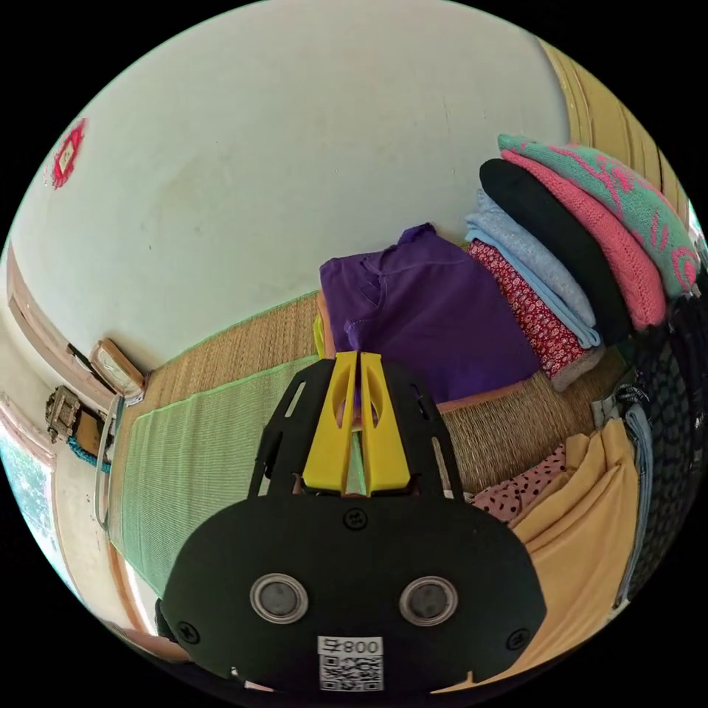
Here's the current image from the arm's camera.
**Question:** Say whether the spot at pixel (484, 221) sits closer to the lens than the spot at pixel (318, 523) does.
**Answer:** no

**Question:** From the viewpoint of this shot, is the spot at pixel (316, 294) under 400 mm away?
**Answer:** no

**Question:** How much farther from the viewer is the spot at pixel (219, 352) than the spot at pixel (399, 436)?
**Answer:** 505 mm

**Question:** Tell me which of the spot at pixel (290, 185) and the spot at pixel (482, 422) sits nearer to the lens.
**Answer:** the spot at pixel (482, 422)

